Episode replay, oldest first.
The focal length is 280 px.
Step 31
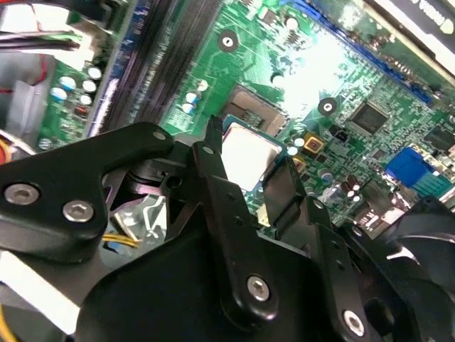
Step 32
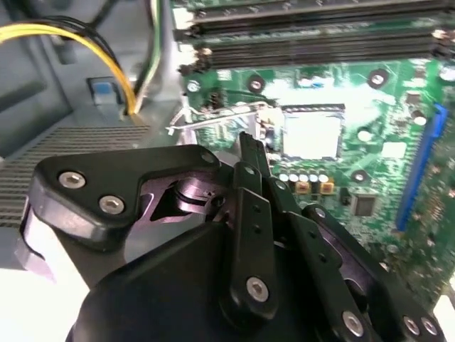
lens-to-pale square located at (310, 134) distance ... 19.5 centimeters.
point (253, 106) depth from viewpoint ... 19.3 centimeters.
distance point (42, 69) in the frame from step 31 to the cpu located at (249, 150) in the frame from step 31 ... 13.8 centimeters.
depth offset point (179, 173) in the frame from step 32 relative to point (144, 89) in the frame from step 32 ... -9.2 centimeters.
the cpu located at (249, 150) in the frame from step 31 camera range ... 15.2 centimeters.
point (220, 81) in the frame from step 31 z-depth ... 17.3 centimeters.
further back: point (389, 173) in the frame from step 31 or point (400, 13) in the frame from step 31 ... Point (389, 173) in the frame from step 31.
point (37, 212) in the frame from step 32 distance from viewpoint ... 6.8 centimeters.
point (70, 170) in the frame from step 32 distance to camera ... 7.4 centimeters.
